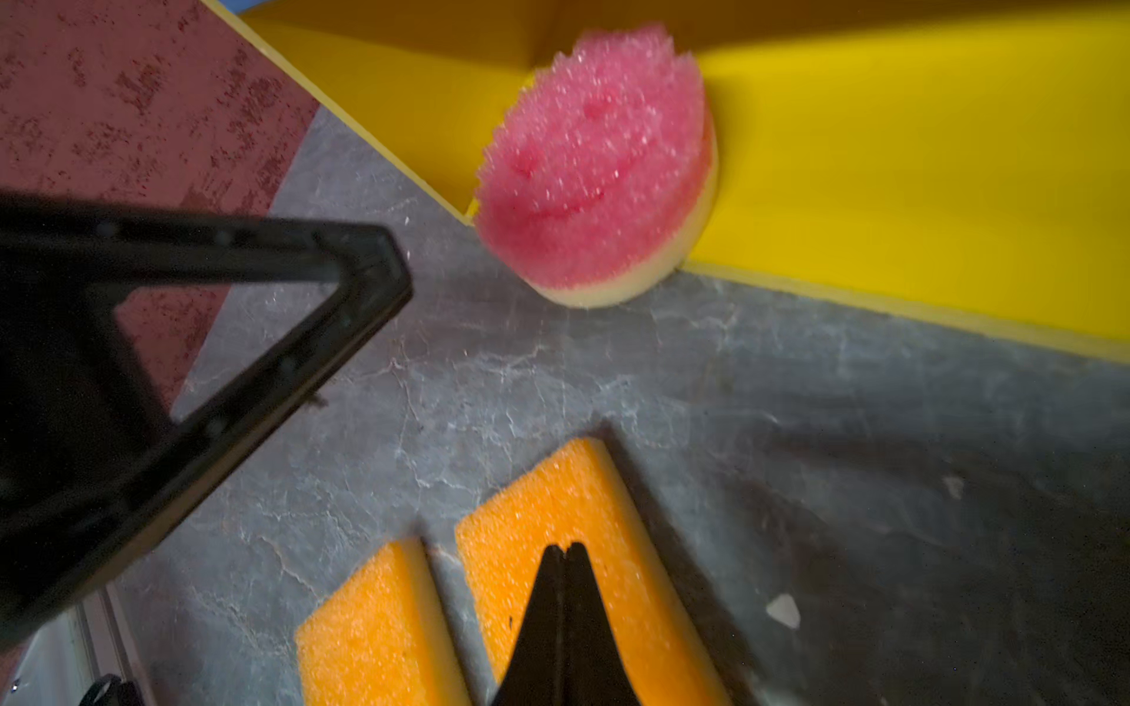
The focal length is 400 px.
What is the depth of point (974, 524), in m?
0.110
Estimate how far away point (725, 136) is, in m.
0.168
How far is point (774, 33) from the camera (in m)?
0.170
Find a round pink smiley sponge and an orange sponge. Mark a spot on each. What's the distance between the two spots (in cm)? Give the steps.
Round pink smiley sponge: pixel (598, 175), depth ≈ 14.6 cm
Orange sponge: pixel (374, 640), depth ≈ 16.9 cm
Gap across the image ≈ 20.0 cm
Depth gap = 16.9 - 14.6 = 2.3 cm
Straight-line distance = sqrt(gap across the image^2 + depth gap^2) = sqrt(20.0^2 + 2.3^2) = 20.1 cm
